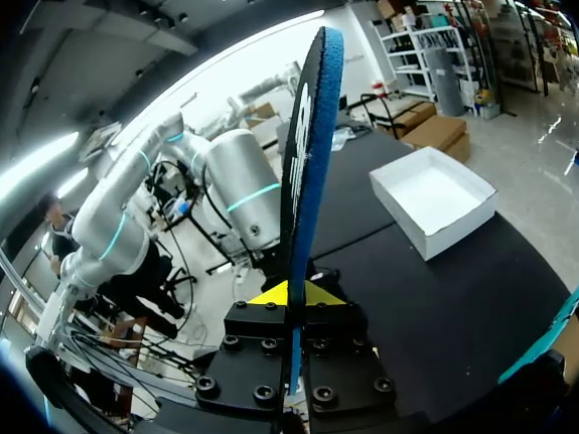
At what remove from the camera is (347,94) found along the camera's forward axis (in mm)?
4083

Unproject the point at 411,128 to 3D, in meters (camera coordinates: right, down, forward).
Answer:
(1.359, -0.980, 1.955)

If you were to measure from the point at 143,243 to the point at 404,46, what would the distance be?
5111mm

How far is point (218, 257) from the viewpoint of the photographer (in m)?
2.408

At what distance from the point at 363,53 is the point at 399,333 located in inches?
204.44

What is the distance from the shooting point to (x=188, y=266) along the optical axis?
8.433 ft

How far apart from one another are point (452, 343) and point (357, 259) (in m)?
0.379

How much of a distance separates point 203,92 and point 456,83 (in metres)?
4.837

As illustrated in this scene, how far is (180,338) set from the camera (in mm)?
1641

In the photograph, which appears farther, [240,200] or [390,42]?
[390,42]

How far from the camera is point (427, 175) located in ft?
2.283

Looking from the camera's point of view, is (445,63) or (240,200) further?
(445,63)

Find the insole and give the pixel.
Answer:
(306, 170)

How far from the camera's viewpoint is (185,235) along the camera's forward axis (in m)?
3.389

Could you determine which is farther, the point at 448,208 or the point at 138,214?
the point at 138,214

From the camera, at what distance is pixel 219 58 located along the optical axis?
3384mm

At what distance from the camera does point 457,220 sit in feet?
1.344

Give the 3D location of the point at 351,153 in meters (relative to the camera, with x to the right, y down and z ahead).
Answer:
(0.352, -0.358, 1.136)
